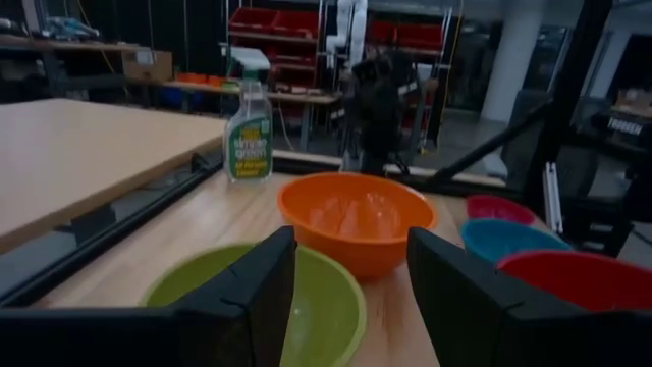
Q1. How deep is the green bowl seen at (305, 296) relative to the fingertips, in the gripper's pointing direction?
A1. For the fingertips to be even with the green bowl seen at (305, 296), the arm must advance 19 cm.

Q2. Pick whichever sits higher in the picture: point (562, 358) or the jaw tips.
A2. The jaw tips are higher in the picture.

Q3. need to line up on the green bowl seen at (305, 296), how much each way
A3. Pointing the fingers straight at the green bowl seen at (305, 296) calls for a shift of 4 cm left and 17 cm down.

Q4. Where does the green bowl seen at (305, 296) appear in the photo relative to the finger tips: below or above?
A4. In the photo, the green bowl seen at (305, 296) is below the finger tips.

